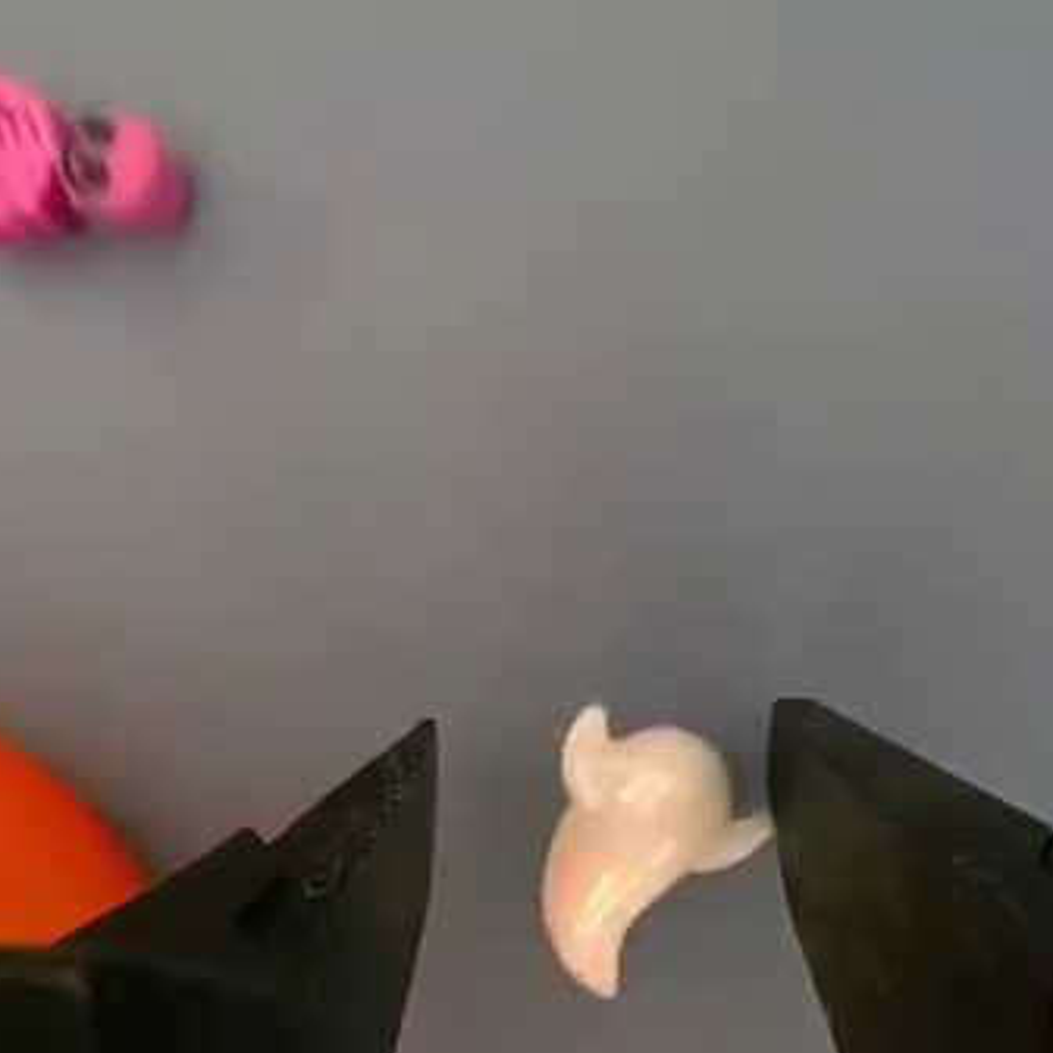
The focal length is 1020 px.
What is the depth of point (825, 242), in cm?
11.3
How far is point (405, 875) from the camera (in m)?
0.088
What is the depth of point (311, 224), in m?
0.119
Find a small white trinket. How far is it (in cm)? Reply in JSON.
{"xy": [622, 847], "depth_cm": 10.7}
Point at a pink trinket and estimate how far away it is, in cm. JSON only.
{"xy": [26, 167], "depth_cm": 11.2}
